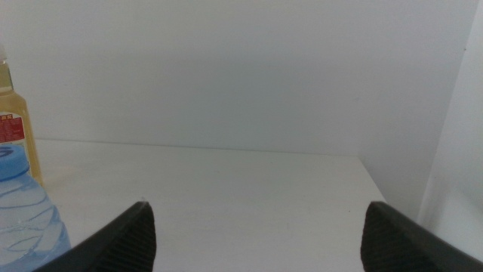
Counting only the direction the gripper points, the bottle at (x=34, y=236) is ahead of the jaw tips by 9.5 cm.
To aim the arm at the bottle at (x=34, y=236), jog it 14.9 cm left and 7.5 cm down.
